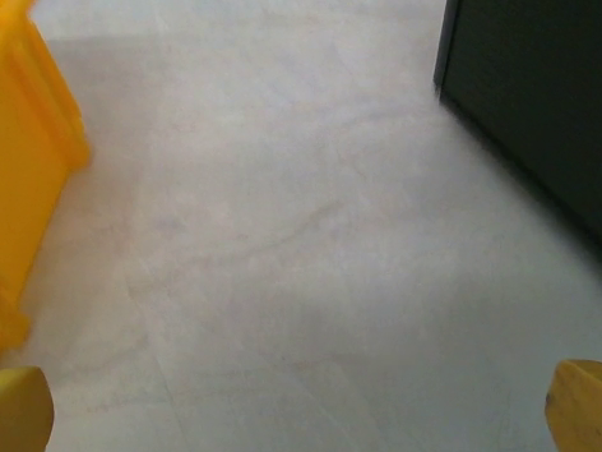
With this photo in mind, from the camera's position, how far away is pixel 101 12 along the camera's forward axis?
32.3 cm

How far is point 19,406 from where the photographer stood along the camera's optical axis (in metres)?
0.09

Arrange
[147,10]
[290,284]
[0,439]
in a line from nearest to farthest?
[0,439]
[290,284]
[147,10]

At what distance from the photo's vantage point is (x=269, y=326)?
18.8cm

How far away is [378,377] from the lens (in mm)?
175

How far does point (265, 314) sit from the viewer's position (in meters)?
0.19

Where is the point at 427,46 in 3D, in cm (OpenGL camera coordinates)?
(7.2, 10.2, -28.1)

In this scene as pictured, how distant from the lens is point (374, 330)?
18.5 centimetres

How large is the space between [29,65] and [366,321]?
0.533ft

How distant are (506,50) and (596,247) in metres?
0.08

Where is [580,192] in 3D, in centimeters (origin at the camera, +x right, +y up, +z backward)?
(9.9, 1.2, -17.7)

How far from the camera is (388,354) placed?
17.9 cm

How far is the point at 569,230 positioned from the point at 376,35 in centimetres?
15.6

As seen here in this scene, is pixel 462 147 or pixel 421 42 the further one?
pixel 421 42

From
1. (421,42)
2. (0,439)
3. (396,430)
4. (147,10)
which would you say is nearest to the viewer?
(0,439)

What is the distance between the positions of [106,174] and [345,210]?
0.379 feet

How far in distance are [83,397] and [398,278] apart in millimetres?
122

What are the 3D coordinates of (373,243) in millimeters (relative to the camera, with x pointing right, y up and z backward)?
(29, -7, -206)

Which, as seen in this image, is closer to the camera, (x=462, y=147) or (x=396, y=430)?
(x=396, y=430)

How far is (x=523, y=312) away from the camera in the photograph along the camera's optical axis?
0.607 feet

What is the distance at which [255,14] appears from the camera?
1.017ft

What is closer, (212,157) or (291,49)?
(212,157)

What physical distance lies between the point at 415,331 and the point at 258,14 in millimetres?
224
